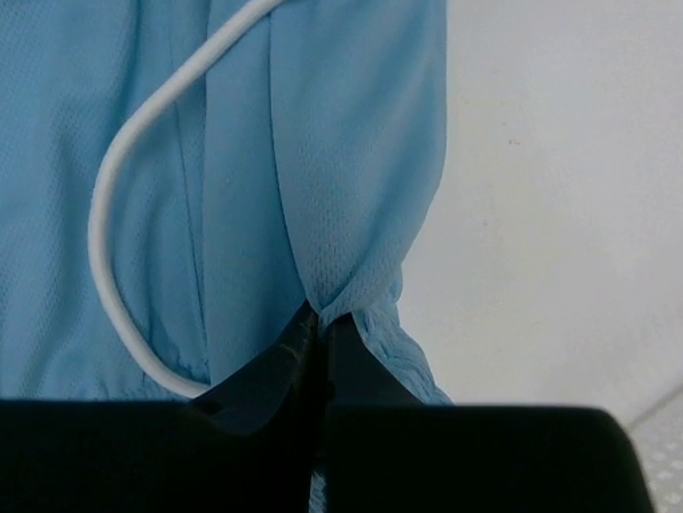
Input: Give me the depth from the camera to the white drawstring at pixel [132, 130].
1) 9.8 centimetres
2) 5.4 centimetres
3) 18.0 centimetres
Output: 3)
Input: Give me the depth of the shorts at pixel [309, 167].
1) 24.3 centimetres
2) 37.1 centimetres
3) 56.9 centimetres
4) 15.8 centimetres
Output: 4)
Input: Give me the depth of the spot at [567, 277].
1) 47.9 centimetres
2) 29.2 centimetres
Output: 2)
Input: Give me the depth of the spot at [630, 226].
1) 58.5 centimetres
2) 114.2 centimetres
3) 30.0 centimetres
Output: 3)
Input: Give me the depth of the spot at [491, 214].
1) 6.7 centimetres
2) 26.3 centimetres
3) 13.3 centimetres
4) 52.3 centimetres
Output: 2)
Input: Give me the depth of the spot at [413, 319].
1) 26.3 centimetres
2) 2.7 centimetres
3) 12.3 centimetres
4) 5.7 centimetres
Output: 1)
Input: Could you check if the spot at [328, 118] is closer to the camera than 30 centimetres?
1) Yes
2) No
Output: 1)
